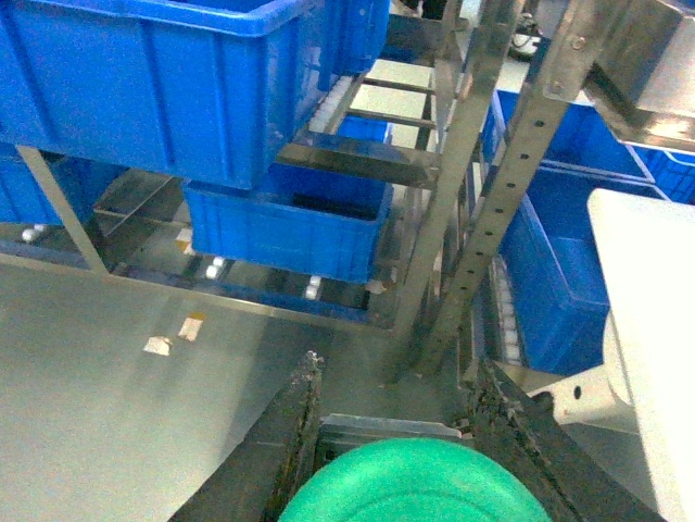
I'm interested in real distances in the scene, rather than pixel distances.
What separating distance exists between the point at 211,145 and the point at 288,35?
0.444 feet

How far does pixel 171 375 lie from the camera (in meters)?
1.061

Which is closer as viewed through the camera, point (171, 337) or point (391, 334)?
point (391, 334)

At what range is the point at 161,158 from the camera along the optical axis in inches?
17.78

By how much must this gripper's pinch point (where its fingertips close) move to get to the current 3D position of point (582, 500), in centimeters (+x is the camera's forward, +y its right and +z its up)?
(-3.9, 2.4, -1.0)

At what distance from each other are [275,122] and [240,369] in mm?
773

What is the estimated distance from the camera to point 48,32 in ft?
1.255

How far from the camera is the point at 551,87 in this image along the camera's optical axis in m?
0.509

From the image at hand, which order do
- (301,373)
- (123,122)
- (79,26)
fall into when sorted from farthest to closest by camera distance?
(123,122), (79,26), (301,373)

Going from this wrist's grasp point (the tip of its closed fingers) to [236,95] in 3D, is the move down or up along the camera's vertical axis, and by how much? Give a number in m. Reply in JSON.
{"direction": "up", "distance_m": 0.182}

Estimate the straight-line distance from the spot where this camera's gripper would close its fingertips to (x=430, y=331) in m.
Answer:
0.872

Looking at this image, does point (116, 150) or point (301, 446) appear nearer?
point (301, 446)

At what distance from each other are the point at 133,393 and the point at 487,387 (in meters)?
1.114

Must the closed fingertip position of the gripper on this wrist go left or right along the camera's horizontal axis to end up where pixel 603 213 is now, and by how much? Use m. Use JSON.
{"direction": "right", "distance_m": 0.255}

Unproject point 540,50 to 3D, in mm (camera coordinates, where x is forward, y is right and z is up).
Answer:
(505, 216, 255)

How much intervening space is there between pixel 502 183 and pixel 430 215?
0.367 ft

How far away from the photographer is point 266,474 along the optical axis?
0.209ft

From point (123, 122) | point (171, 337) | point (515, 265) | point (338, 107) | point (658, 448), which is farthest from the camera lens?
point (171, 337)

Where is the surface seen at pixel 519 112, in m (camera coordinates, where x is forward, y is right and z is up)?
(0.553, 0.209, 0.200)

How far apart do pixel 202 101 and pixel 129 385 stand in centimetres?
86.3

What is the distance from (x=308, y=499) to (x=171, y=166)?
1.474 feet

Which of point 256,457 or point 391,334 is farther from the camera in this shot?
point 391,334

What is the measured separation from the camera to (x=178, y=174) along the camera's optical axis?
462 mm

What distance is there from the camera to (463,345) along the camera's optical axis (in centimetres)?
84.5

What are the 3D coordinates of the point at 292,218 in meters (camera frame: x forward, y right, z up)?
(0.887, -0.128, 0.104)

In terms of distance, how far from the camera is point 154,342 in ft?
3.672

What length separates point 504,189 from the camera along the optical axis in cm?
63.6
